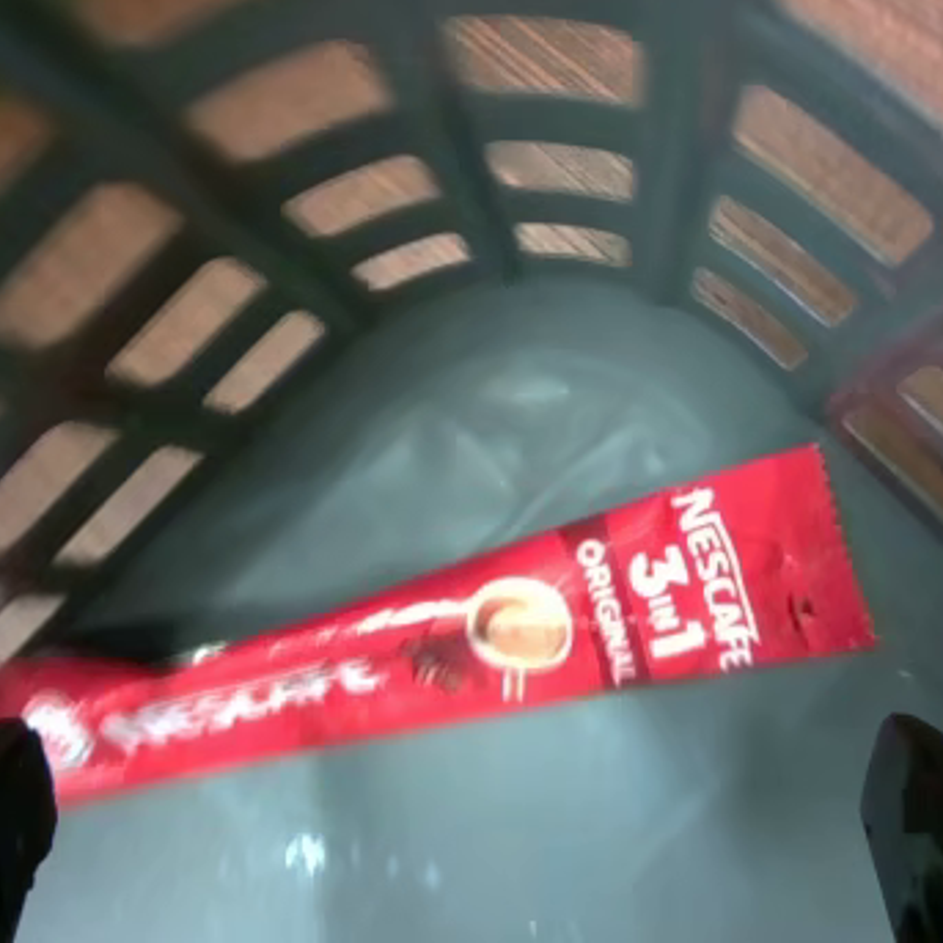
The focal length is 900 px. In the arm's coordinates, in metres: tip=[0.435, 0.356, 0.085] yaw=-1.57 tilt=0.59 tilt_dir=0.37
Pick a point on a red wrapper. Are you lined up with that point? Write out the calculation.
Red wrapper: at (141, 727)
Spot straight below the gripper: (528, 685)
Offset right in the image ≈ -0.066 m
Offset up in the image ≈ -0.009 m
Image right, in the arm's axes = (cos(yaw), sin(yaw)) = (cos(-1.57), sin(-1.57)) = (0.001, -1.000)
Image up, in the arm's axes = (-sin(yaw), cos(yaw)) = (1.000, 0.001)
Move = offset right × image right + offset up × image up = -0.066 × (0.001, -1.000) + (-0.009) × (1.000, 0.001) = (-0.009, 0.066) m
Target = tip + move = (0.435, 0.356) + (-0.009, 0.066) = (0.426, 0.422) m
Length of the move = √((-0.009)² + 0.066²) = 0.067 m
Lined up (within 0.02 m)? 0.067 ≥ 0.02, so no
